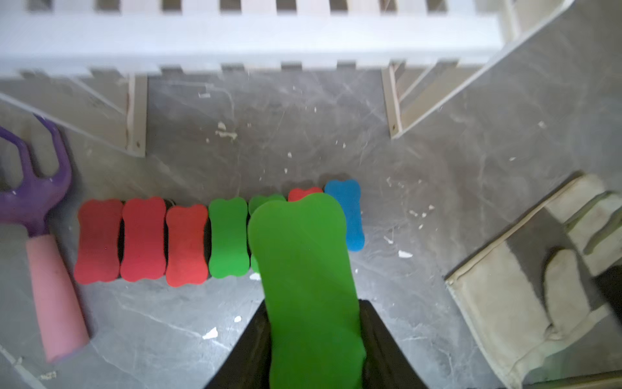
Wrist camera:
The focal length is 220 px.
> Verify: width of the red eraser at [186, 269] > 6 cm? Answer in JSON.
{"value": false}
